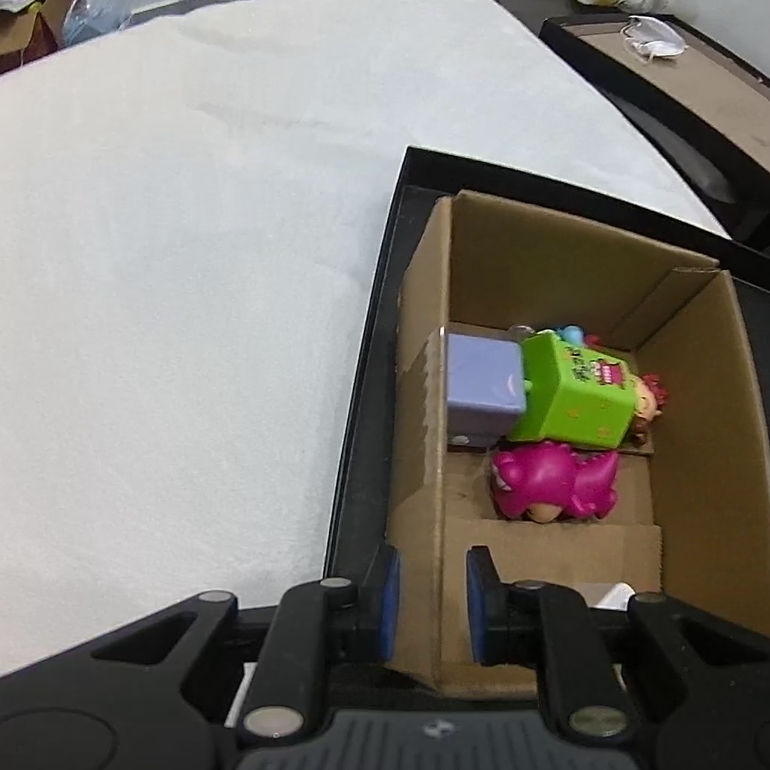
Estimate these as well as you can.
> How far is the cardboard box @ (x=689, y=377) from where the picture was taken? A rough figure will do.
~0.27 m
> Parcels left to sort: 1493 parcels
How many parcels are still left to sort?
1493 parcels
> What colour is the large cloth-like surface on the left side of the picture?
The large surface on the left is white.
> How wide is the pink toy @ (x=551, y=478), for grasping purposes? A rough figure will do.
~0.04 m
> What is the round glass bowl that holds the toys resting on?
The toys are in an open cardboard box rather than a round glass bowl, and it sits in a black tray.
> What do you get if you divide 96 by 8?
Dividing 96 by 8 gives 12.
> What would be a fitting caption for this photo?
A black gripper hovers over the edge of an open cardboard box holding a few colourful toys.
